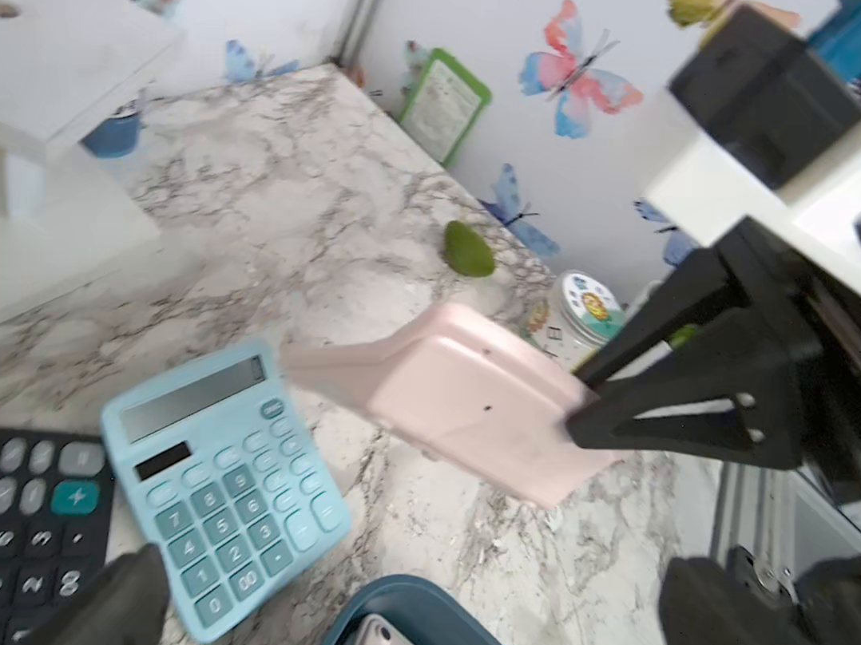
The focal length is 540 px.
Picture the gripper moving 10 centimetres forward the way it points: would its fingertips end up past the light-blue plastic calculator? No
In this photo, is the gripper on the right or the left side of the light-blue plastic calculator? right
